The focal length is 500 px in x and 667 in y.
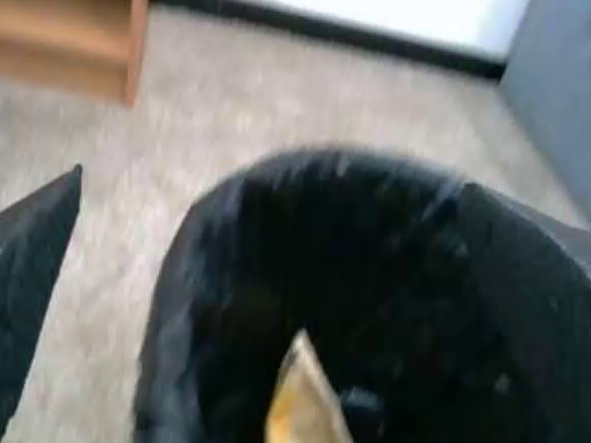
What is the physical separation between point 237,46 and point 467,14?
0.562 meters

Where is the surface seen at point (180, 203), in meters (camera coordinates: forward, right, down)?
(0.595, -0.140, -0.017)

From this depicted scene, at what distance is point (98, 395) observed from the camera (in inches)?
16.56

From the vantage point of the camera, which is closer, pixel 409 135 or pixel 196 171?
pixel 196 171

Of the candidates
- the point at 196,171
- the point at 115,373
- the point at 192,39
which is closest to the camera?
the point at 115,373

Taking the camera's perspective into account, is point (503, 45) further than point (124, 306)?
Yes

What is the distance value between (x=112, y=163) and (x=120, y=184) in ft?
0.103

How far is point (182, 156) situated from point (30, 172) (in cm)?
19.0

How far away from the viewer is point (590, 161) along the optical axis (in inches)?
37.61

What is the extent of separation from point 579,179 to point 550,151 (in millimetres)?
91

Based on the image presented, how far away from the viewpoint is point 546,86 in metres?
1.081

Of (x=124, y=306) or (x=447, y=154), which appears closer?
(x=124, y=306)

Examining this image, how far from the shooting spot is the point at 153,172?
1.994 feet

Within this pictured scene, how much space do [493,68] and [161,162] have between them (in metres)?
0.888

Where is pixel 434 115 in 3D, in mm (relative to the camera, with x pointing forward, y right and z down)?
(941, 252, -146)

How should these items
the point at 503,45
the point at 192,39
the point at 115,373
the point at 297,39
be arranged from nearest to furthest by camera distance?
the point at 115,373 < the point at 192,39 < the point at 297,39 < the point at 503,45

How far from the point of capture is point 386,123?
2.850 ft

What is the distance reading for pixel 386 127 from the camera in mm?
859

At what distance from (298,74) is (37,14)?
1.409 feet

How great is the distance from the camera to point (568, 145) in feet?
3.318

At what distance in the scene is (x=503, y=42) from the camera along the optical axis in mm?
1186

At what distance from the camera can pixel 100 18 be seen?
0.724 meters

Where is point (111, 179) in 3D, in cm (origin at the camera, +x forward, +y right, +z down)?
(57.6, -22.1, -3.8)
